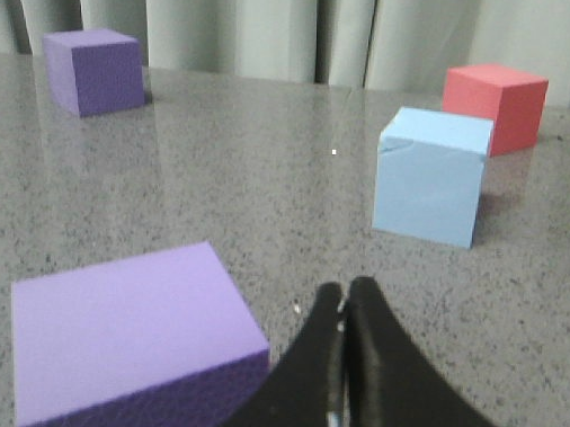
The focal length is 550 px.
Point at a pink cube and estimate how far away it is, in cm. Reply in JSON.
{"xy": [506, 96], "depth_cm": 44.5}
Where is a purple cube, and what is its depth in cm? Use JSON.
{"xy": [141, 349], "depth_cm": 14.9}
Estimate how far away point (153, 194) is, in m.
0.359
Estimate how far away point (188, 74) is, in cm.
62.9
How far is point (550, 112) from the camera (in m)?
0.593
